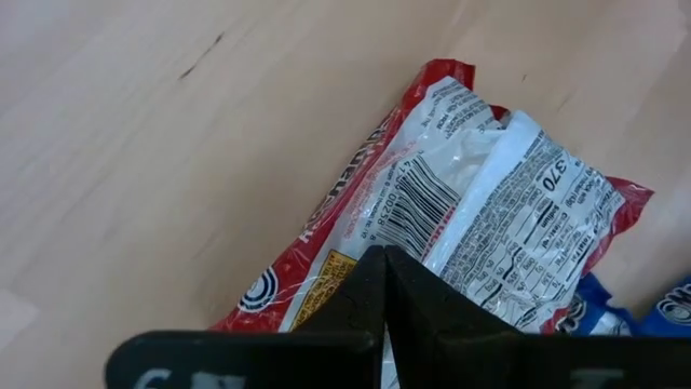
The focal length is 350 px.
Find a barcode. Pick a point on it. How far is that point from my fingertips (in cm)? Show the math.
Where the fingertips would meet: pixel (381, 259), depth ≈ 11.0 cm
Barcode: pixel (428, 199), depth ≈ 10.2 cm
Ahead = object depth - fingertip depth = 10.2 - 11.0 = -0.8 cm
Right of the fingertips ≈ 1.3 cm
Down from the fingertips ≈ -1.9 cm
Distance = √(ahead² + right² + down²) = √((-0.8)² + 1.3² + (-1.9)²) = 2.4 cm
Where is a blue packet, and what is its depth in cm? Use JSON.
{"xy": [667, 319], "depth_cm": 14.2}
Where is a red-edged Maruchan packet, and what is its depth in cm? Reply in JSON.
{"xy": [459, 188], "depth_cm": 10.2}
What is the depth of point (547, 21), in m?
0.13
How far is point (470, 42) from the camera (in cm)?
12.1
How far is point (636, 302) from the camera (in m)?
0.15
